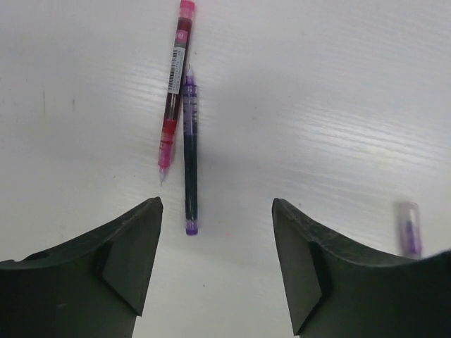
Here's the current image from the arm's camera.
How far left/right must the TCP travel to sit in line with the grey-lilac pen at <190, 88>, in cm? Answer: Left by 1.9 cm
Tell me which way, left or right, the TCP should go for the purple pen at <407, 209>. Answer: Right
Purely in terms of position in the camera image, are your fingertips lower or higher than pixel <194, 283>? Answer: Higher
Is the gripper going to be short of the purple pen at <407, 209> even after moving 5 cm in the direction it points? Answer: No
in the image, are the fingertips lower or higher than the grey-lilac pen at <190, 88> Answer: Lower
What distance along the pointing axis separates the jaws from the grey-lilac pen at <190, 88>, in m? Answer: 0.082 m
